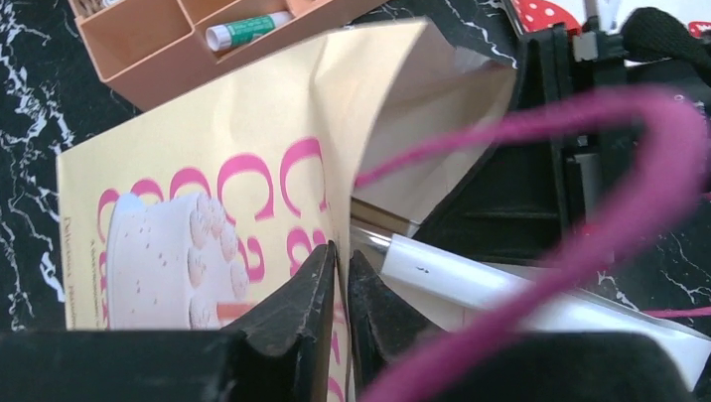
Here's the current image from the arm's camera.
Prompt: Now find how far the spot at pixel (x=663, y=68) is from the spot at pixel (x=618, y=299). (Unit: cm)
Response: 24

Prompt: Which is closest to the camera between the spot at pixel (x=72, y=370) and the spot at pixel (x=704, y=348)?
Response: spot at pixel (x=72, y=370)

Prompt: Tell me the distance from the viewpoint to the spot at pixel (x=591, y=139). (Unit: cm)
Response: 17

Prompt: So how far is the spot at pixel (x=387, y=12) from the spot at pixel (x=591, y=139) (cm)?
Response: 30

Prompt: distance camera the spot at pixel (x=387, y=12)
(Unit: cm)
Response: 42

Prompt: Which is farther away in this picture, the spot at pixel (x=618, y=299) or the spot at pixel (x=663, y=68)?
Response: spot at pixel (x=618, y=299)

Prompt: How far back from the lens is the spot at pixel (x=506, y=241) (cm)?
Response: 21

